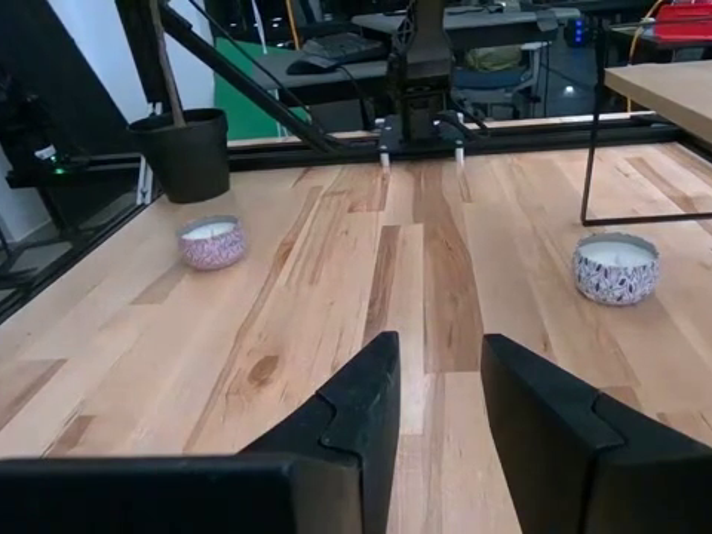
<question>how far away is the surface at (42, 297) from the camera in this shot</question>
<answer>47.3 cm.</answer>
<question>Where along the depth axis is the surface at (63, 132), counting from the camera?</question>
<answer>81.7 cm.</answer>
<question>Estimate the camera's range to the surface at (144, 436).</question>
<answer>30.0 cm.</answer>
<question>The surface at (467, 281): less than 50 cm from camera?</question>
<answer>Yes.</answer>
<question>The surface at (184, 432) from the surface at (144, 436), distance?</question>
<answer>2.4 cm.</answer>
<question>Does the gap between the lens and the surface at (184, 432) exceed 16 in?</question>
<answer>No.</answer>
